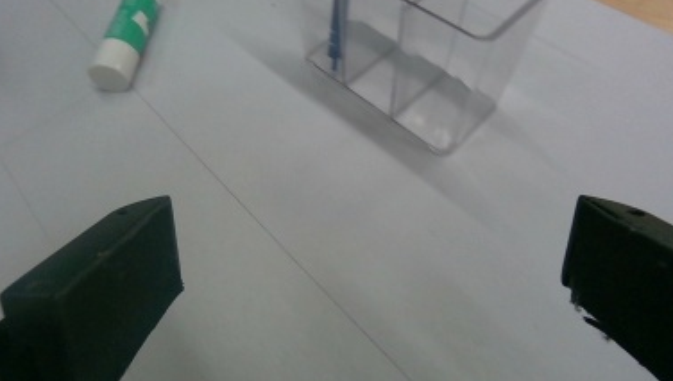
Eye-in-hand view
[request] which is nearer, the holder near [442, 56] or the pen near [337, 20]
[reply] the holder
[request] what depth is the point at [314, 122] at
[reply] 25.1 centimetres
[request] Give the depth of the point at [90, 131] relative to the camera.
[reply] 25.3 centimetres
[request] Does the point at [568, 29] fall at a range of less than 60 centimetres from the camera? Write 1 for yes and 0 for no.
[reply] 1
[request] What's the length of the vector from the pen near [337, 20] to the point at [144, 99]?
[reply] 14.5 centimetres
